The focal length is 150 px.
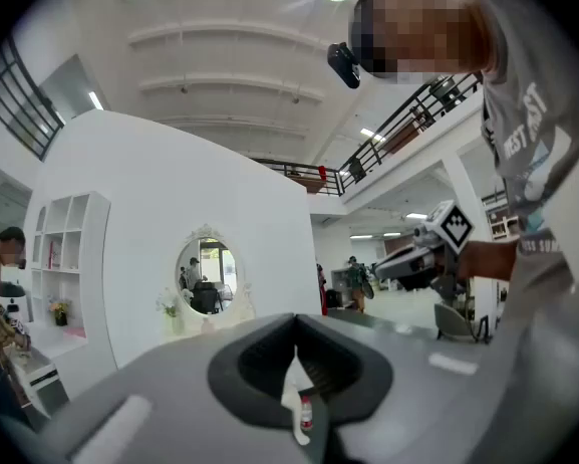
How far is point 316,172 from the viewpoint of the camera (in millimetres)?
3832

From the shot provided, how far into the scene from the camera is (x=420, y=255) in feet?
0.602

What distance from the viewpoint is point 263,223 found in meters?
1.281

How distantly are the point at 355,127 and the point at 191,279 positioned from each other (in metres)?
5.881

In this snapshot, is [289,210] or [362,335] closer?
[362,335]

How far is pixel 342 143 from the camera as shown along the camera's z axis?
15.830 feet

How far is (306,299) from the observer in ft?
4.046

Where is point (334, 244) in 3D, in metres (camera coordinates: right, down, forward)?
(1.392, 0.383, 4.527)

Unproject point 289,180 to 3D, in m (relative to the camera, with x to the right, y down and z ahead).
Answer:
(0.000, -0.535, 1.518)

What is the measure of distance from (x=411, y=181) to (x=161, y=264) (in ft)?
12.174

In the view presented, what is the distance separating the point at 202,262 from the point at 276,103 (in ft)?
16.608

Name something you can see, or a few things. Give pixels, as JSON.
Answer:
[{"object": "mirror", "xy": [206, 275]}]

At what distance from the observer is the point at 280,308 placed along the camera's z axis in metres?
1.135

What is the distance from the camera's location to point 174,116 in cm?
358.6

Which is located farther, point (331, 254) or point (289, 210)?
point (331, 254)

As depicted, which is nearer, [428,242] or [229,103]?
[428,242]

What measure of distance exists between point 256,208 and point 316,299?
3.194 ft

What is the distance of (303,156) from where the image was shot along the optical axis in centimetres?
550.4
